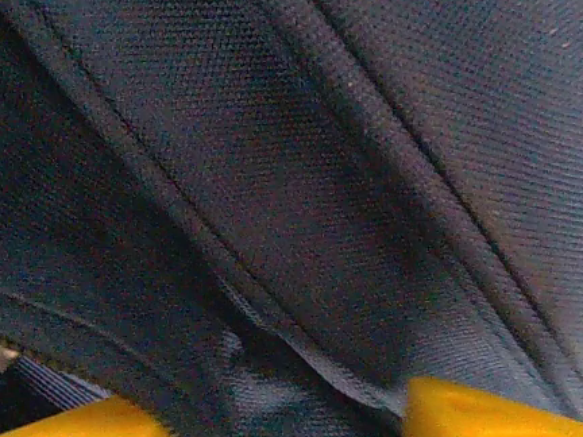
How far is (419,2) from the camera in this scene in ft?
0.23

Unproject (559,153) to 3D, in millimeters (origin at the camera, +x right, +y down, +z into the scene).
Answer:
(41, -10, 81)

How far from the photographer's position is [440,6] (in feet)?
0.24

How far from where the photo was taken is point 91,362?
0.07 meters

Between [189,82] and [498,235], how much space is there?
5.4 cm

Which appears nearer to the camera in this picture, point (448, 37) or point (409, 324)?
point (448, 37)

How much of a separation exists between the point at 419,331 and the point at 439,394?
0.063 ft

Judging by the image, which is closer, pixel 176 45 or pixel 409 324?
pixel 176 45

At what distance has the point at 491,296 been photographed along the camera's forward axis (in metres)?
0.09

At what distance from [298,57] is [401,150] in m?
0.02

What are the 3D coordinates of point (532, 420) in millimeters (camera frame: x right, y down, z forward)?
(33, 28, 73)

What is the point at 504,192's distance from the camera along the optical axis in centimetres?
8.3

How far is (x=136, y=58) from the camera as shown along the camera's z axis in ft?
0.23

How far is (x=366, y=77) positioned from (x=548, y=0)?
2.8 centimetres

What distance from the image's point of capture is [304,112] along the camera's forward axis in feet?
0.25

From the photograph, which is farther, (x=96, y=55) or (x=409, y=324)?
(x=409, y=324)

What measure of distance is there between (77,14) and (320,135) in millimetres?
37

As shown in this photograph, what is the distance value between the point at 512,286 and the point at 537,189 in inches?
0.70

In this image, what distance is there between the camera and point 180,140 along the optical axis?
7.6cm

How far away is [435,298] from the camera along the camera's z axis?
0.10 metres

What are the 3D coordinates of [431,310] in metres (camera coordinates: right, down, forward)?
(0.026, 0.017, 0.098)
